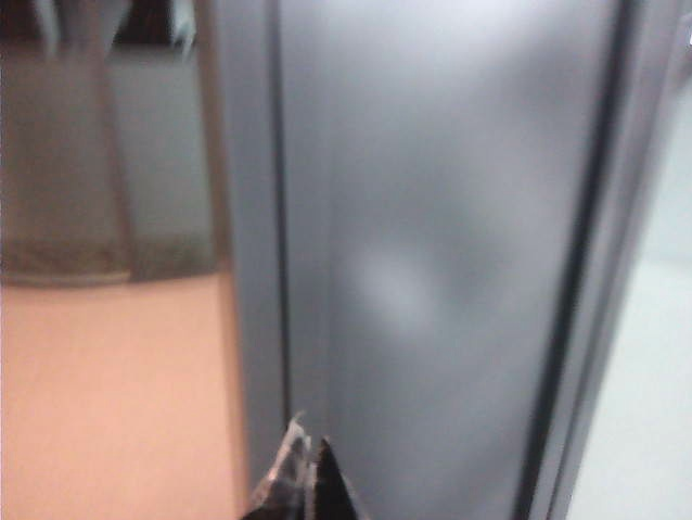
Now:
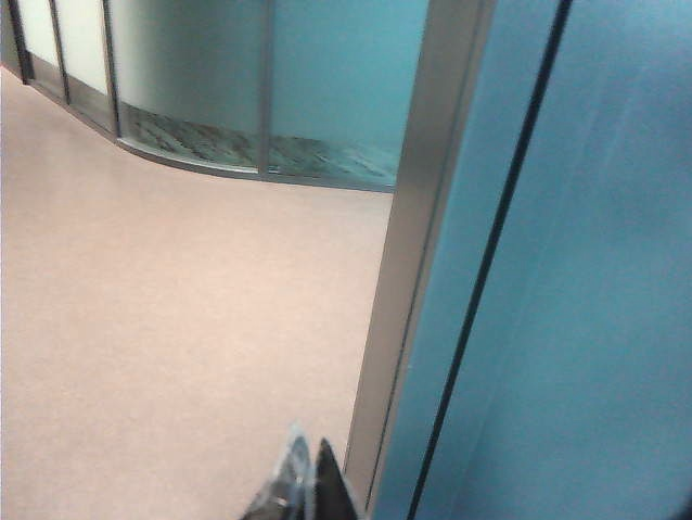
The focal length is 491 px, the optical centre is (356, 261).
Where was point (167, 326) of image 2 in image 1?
[60, 477]
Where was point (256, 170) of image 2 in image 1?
[128, 273]
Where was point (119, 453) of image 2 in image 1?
out of view
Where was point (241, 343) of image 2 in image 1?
[142, 475]
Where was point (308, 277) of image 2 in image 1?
[202, 382]
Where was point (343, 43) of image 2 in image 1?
[196, 146]
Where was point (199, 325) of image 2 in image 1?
[94, 467]
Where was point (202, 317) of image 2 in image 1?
[96, 457]
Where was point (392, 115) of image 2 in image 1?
hidden
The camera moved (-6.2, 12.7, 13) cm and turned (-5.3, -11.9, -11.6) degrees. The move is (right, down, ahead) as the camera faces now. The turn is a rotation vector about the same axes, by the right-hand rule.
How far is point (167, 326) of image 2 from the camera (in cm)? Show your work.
Match in image 1: (60, 477)
Lens distortion: small
Without the rotation = (60, 477) rotated by (5.3, 11.9, 11.6) degrees = (164, 361)
Shift in y = 361 − 326 = 35 px
Pixels from centre = 361 − 261 = 100 px
Depth = (focal length × move down − pixels from centre × move ahead) ÷ shift = (491 × 12.7 − 100 × 13) ÷ 35 = (6235.7 − 1300) ÷ 35 = 4935.7 ÷ 35 = 141.0 cm
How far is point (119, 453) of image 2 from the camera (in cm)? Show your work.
Match in image 1: out of view, so can't triangulate
Depth by eye ≈ 103.1 cm
